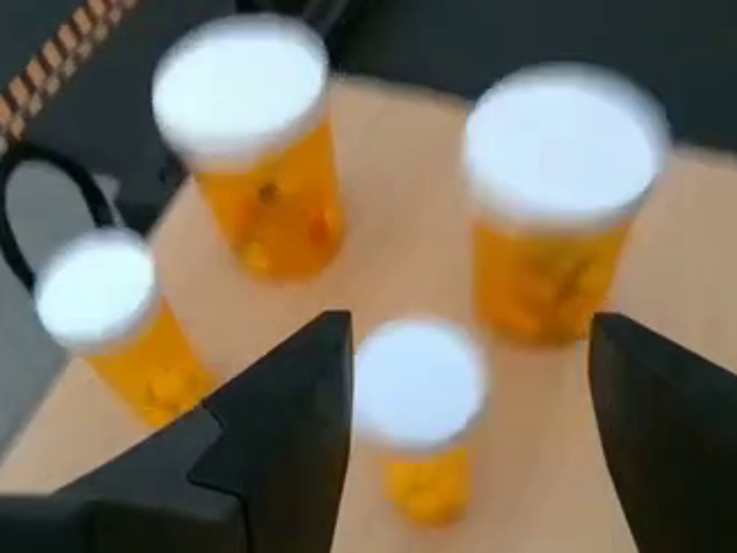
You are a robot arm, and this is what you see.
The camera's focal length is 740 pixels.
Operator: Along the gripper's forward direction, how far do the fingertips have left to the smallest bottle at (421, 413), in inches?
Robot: 0.9
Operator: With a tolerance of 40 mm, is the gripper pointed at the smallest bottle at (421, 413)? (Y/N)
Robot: Y
